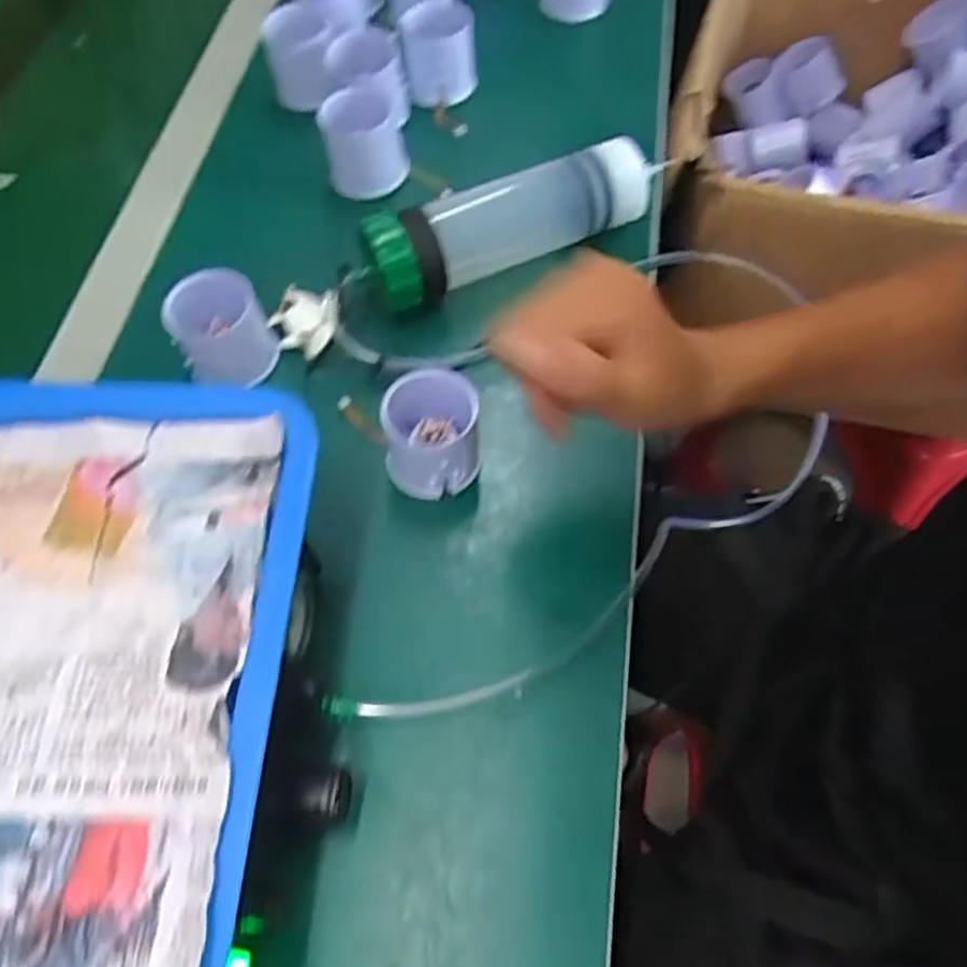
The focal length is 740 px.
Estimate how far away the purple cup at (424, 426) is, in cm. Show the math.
Edge pixels: (430, 368), (430, 501)
True size ~ 7.5 cm
Apparent size = 501 - 368 = 133 px
Depth = focal length * true size / apparent size = 740 * 7.5 / 133 = 41.7 cm
